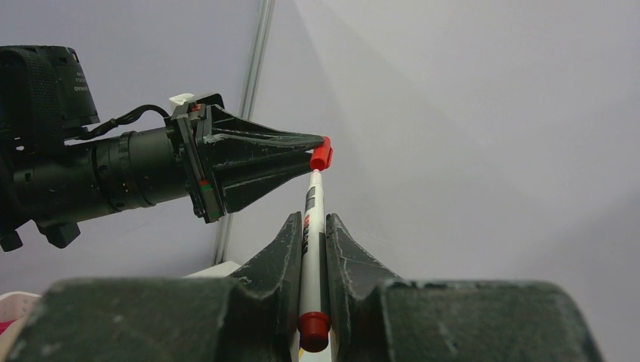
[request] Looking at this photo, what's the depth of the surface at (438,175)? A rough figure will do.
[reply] 0.77m
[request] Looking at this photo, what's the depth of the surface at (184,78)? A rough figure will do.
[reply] 0.78m
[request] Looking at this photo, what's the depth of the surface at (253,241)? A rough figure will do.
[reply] 1.01m
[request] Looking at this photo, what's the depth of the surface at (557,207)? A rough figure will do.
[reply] 0.66m
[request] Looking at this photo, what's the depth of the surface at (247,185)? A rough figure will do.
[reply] 0.23m
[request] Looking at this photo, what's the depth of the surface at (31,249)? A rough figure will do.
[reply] 0.60m
